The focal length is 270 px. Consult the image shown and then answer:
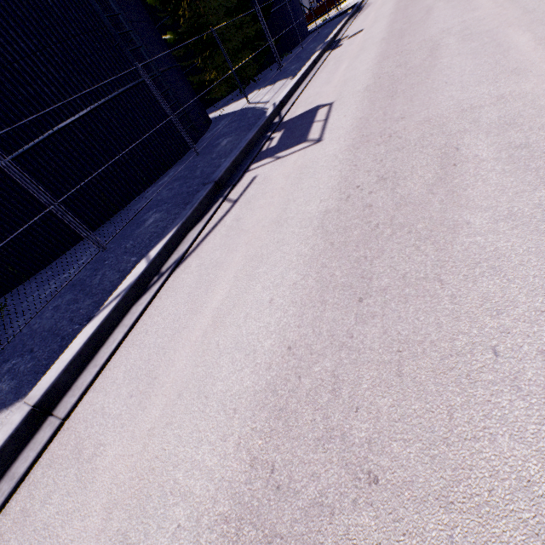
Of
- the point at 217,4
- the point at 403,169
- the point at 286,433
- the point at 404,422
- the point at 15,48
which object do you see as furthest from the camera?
the point at 217,4

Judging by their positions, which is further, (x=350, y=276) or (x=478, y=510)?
(x=350, y=276)

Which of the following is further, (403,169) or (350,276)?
(403,169)

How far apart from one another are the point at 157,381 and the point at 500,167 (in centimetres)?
415

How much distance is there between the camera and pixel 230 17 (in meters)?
17.1

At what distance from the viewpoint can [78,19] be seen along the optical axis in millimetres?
8922

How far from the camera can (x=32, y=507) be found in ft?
8.45

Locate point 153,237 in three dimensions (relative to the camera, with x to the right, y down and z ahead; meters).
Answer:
(-2.89, -0.86, 6.62)

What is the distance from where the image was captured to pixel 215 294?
3.57 m

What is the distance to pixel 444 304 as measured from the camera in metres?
2.03

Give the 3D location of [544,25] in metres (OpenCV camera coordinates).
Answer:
(4.34, -3.94, 4.34)

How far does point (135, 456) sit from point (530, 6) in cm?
942

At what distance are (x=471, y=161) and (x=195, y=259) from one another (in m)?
3.94

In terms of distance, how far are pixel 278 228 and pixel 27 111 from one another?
9.51 meters

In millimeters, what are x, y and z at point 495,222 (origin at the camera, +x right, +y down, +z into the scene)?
(1875, -420, 2295)

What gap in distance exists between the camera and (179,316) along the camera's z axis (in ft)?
11.9

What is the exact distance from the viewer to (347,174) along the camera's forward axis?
407cm

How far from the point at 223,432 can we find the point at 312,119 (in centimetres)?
710

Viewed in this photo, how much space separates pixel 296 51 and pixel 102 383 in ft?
83.0

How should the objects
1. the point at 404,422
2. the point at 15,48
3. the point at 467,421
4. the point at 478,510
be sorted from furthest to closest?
the point at 15,48, the point at 404,422, the point at 467,421, the point at 478,510

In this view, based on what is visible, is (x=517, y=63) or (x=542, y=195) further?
(x=517, y=63)

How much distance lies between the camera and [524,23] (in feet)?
15.6

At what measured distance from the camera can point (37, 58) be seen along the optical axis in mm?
8141
